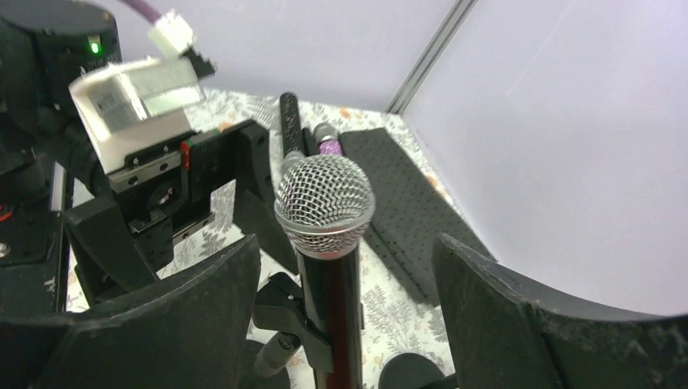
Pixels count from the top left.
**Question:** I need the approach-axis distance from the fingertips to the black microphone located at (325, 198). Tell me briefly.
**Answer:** Roughly 2.6 cm ahead of the tips.

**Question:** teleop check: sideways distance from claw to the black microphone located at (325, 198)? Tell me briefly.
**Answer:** 1.0 cm left or so.

